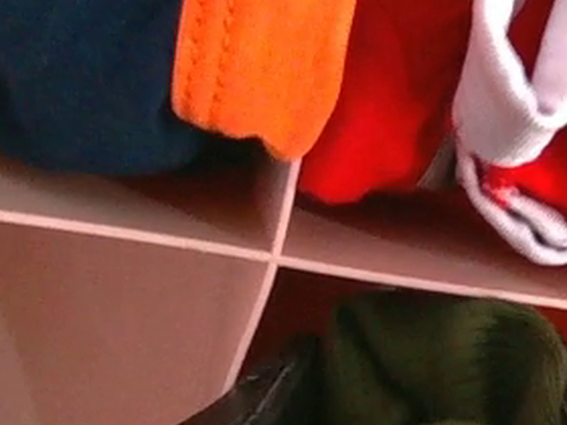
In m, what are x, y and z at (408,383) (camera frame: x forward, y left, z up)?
(0.114, -0.017, -0.023)

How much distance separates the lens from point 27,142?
0.402 feet

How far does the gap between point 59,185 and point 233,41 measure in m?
0.042

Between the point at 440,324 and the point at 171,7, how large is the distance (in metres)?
0.053

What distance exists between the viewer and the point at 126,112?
0.360 ft

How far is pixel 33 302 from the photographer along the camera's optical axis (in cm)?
18.1

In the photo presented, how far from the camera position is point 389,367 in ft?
0.381

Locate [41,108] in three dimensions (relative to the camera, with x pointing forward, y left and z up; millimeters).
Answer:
(116, 30, 13)

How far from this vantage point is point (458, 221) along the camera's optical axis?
5.68 inches

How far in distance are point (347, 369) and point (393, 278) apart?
14 millimetres

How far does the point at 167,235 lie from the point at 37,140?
0.069ft

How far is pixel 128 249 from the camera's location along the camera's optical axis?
7.05 inches

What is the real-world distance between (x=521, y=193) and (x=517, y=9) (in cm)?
2.8

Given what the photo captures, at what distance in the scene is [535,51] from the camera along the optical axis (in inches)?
4.15

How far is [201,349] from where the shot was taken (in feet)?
0.611

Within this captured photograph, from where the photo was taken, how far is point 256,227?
12.3 centimetres

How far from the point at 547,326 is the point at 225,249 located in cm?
4.5

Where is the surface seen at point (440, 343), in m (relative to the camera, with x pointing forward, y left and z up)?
(0.115, -0.021, -0.018)
